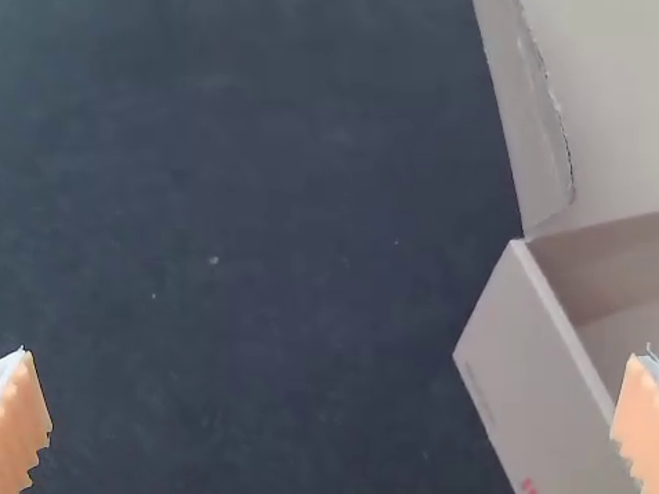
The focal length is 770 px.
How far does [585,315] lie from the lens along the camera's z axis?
0.371m

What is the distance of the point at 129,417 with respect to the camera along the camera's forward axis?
31.0 centimetres

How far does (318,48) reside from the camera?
487 millimetres

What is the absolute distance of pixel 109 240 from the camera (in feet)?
1.201

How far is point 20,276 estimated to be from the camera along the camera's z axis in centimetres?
34.4

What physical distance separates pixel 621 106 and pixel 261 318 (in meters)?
0.191

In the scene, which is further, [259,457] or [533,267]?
[259,457]

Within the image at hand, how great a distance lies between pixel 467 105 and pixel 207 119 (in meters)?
0.165

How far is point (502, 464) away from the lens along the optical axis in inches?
12.65

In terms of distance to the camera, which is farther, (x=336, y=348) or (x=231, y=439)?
(x=336, y=348)

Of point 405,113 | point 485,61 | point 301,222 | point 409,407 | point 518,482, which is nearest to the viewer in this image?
point 518,482

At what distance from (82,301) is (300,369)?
0.352ft

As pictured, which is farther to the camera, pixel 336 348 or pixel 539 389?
pixel 336 348

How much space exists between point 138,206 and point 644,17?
0.889 ft

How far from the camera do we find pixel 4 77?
1.409 ft

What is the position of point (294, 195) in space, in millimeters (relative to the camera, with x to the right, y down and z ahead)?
(-18, -27, 404)

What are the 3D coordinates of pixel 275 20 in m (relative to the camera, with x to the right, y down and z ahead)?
(-0.037, -0.155, 0.502)

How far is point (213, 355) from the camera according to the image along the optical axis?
1.105 feet

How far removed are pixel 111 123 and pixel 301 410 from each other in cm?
20.2

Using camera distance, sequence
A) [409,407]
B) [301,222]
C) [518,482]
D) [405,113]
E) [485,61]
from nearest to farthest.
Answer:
[518,482]
[409,407]
[301,222]
[405,113]
[485,61]

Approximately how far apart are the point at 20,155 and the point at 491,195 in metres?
0.268

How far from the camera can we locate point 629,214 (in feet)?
0.998

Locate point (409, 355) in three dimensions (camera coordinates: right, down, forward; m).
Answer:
(0.037, 0.051, 0.353)
